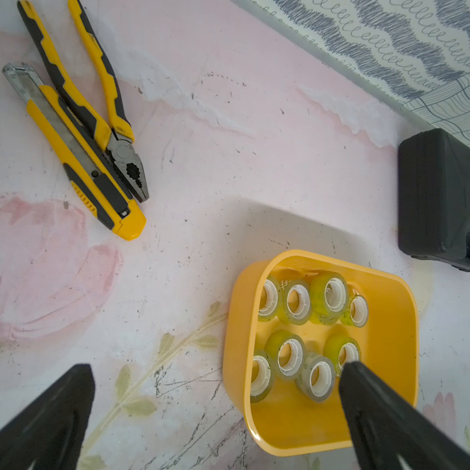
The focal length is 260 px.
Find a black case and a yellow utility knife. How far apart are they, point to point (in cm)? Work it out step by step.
Black case: at (453, 222), depth ≈ 39.2 cm
Yellow utility knife: at (100, 188), depth ≈ 22.0 cm
Gap across the image ≈ 44.9 cm
Depth gap = 39.2 − 22.0 = 17.2 cm
Total distance = √(gap across the image² + depth gap²) = √(44.9² + 17.2²) = 48.1 cm
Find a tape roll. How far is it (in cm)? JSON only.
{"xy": [286, 348], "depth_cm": 30.8}
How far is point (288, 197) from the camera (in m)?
0.338
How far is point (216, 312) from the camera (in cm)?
27.7
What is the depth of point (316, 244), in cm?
35.1
